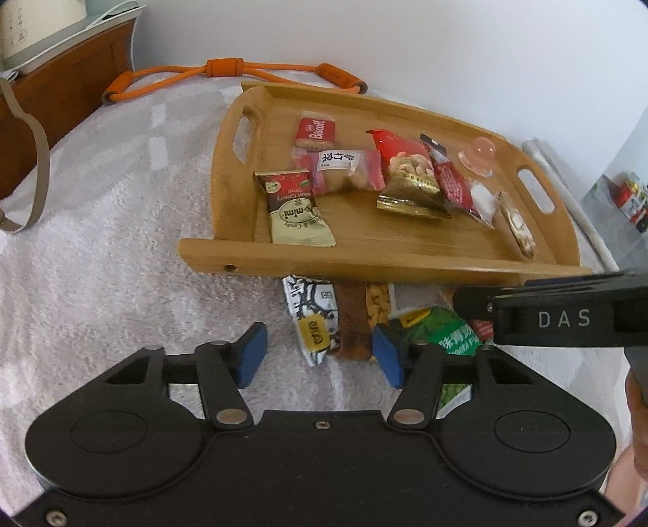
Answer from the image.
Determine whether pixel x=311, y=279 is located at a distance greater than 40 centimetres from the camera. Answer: no
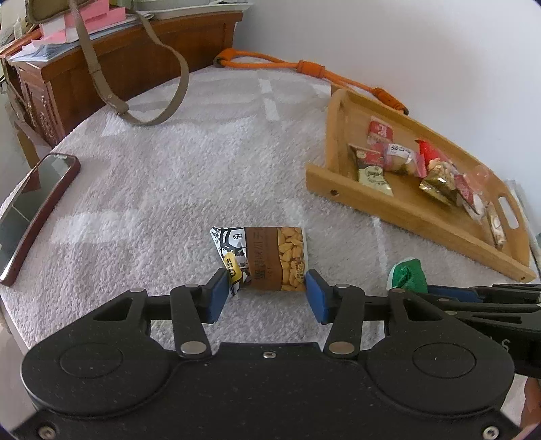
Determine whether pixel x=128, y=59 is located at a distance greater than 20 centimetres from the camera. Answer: yes
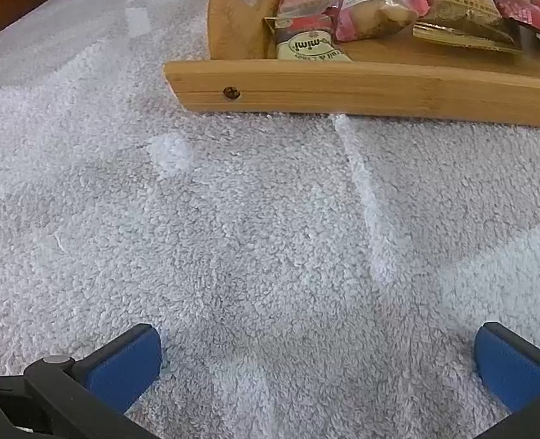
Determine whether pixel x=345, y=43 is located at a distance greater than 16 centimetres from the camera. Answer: yes
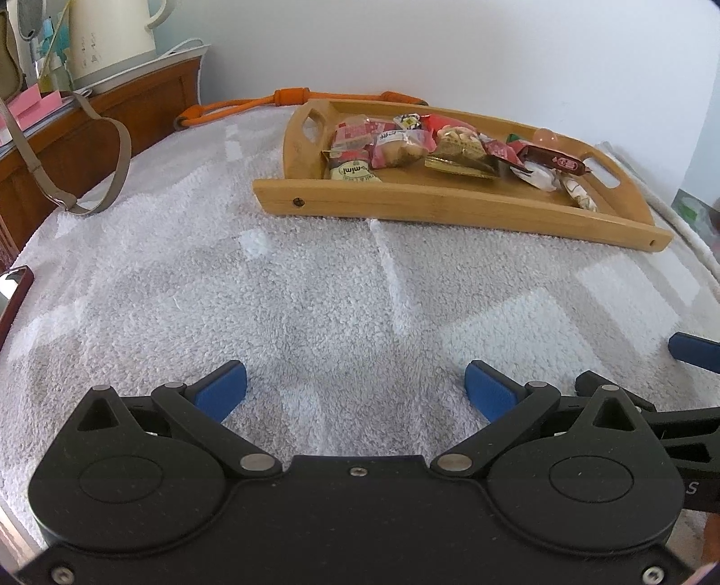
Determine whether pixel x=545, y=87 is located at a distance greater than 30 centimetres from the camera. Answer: yes
